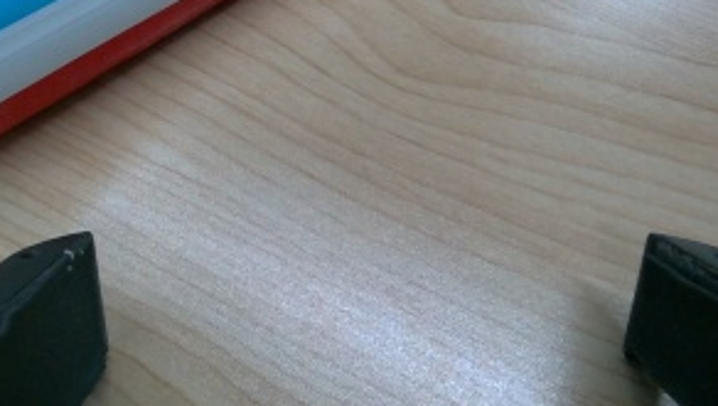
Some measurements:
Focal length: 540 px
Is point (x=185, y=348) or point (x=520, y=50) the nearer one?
Point (x=185, y=348)

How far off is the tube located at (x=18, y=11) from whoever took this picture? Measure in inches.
About 4 inches

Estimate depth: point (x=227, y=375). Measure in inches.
About 4 inches

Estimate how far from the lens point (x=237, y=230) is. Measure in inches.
About 4 inches

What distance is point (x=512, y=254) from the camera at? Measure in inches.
About 4 inches

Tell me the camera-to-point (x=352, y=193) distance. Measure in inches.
About 4 inches

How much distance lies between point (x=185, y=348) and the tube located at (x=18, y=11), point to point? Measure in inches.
About 3 inches

